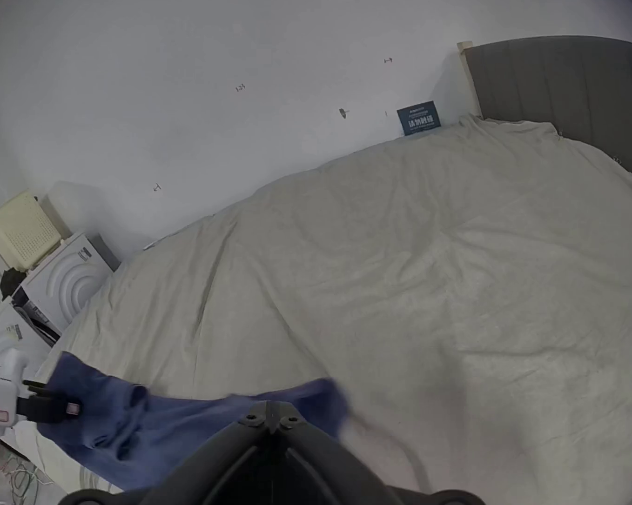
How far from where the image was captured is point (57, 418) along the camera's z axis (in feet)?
0.633

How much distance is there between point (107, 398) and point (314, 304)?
360 millimetres

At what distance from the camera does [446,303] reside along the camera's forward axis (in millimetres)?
300

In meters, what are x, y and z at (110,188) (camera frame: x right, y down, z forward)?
(-1.144, -0.416, 1.183)

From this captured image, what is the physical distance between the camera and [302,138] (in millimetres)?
1097

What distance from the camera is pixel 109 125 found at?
3.266 feet

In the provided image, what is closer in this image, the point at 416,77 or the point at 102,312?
the point at 102,312

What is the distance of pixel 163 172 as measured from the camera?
115.8cm

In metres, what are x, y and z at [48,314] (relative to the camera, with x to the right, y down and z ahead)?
(-1.312, 0.261, 0.813)

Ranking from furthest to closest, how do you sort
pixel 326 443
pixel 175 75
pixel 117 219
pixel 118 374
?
pixel 117 219
pixel 175 75
pixel 118 374
pixel 326 443

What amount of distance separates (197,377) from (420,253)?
0.385 metres

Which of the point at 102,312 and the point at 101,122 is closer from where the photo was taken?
the point at 102,312

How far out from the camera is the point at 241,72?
93.6cm

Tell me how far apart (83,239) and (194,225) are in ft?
2.703

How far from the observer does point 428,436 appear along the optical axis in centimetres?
18.3

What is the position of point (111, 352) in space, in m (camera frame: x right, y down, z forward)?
(-0.494, 0.236, 0.479)

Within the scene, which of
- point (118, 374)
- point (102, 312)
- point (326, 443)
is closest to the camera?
point (326, 443)

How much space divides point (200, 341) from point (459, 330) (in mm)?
391

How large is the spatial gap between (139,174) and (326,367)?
1.388m

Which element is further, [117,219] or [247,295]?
[117,219]

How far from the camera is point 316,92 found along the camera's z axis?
0.993 metres

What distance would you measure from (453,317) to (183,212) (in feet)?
4.429

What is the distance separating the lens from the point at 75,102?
0.884 m
